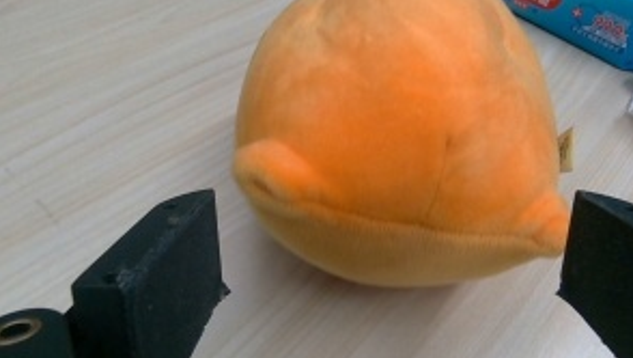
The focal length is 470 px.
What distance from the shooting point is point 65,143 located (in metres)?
0.243

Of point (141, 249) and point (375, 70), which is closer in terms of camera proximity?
point (141, 249)

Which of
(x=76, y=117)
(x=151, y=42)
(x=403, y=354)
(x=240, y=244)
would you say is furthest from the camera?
(x=151, y=42)

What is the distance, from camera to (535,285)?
0.205m

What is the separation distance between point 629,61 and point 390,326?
10.39 inches

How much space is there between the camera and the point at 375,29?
0.138 meters

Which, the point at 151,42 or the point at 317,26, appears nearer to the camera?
the point at 317,26

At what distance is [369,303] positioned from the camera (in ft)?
0.642

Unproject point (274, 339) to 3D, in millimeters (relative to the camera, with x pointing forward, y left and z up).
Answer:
(184, 16, -63)

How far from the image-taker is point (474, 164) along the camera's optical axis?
0.134 metres

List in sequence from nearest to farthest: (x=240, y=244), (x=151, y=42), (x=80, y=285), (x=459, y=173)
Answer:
(x=80, y=285)
(x=459, y=173)
(x=240, y=244)
(x=151, y=42)

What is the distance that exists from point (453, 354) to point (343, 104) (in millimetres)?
114

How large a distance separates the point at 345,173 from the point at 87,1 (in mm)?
275

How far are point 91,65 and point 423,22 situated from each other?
0.715 feet

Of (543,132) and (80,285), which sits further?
(543,132)

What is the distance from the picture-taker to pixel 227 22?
1.045 ft

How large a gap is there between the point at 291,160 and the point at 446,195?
4.6 centimetres

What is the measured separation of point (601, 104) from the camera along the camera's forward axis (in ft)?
0.954

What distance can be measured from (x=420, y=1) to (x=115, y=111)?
18.4 centimetres

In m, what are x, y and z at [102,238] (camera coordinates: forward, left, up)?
(0.209, 0.092, -0.026)

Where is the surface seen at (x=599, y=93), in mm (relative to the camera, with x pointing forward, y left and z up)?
(298, -189, 57)

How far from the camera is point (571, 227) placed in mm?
94

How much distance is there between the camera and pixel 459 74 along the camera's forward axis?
0.442 feet
